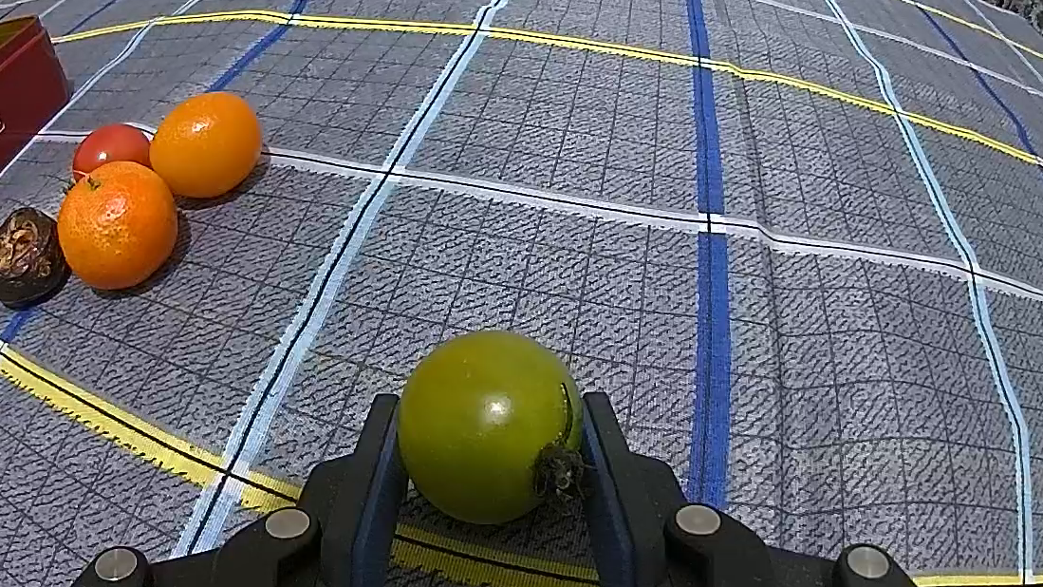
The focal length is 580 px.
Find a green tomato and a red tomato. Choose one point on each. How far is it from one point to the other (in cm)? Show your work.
Green tomato: pixel (488, 426), depth ≈ 9.2 cm
Red tomato: pixel (110, 147), depth ≈ 16.7 cm
Difference across the image ≈ 14.4 cm
Depth difference = 16.7 − 9.2 = 7.5 cm
Distance = √(difference across the image² + depth difference²) = √(14.4² + 7.5²) = 16.2 cm
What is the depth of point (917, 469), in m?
0.110
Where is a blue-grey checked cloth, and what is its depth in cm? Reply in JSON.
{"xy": [682, 188], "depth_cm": 18.0}
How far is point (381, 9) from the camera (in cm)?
28.1
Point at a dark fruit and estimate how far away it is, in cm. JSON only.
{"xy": [23, 256], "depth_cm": 14.4}
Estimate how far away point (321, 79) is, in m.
0.234
